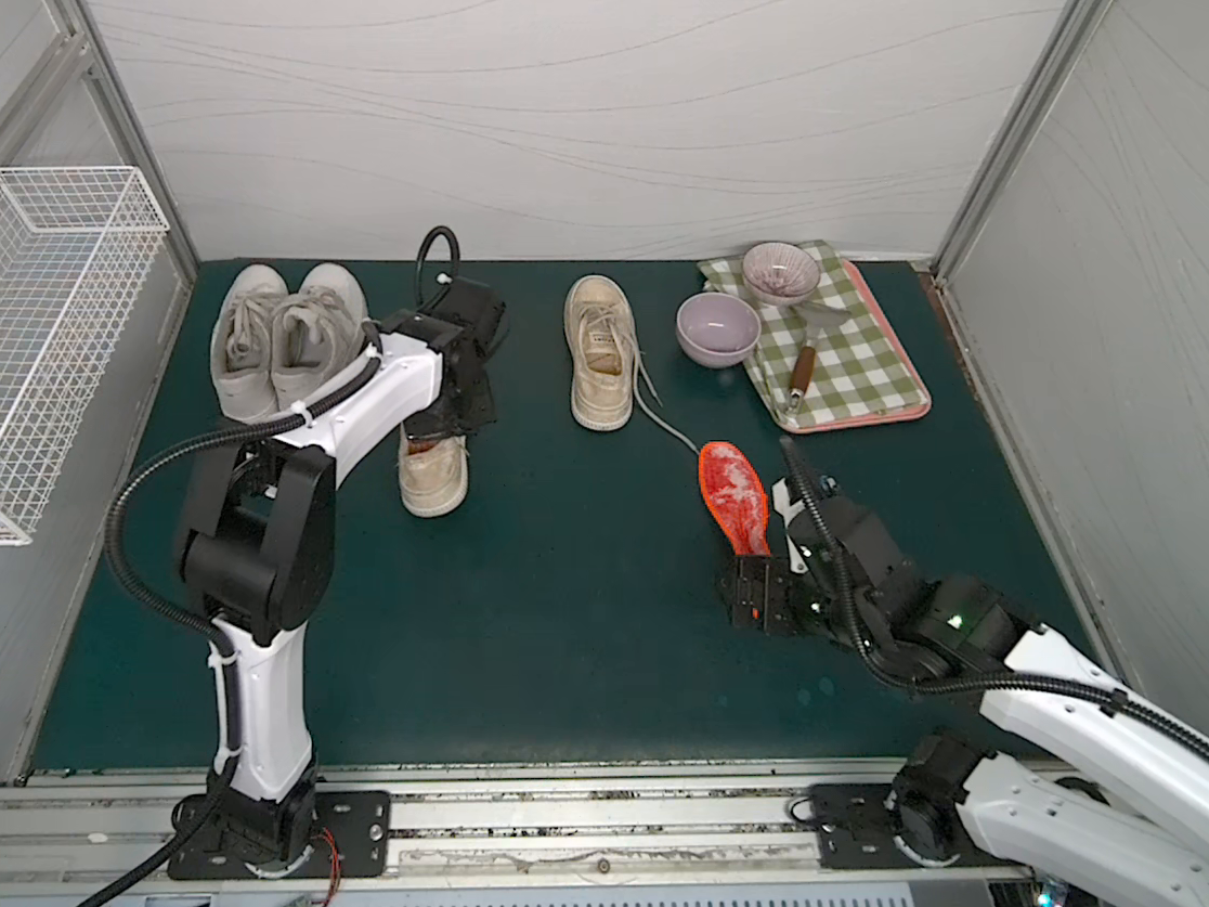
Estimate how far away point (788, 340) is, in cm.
114.2
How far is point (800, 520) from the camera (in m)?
0.646
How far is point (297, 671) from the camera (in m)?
0.613
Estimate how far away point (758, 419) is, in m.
1.074
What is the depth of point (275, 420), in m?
0.554
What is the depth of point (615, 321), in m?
1.096
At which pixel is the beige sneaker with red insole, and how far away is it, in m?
(598, 310), 1.079 m
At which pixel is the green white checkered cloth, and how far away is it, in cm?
(841, 376), 109.6 cm
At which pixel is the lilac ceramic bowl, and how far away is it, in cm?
(715, 328), 112.5 cm
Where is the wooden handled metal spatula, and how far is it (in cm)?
(818, 321), 113.6 cm
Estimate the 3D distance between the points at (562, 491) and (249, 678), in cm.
47.4
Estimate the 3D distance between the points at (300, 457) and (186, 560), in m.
0.108
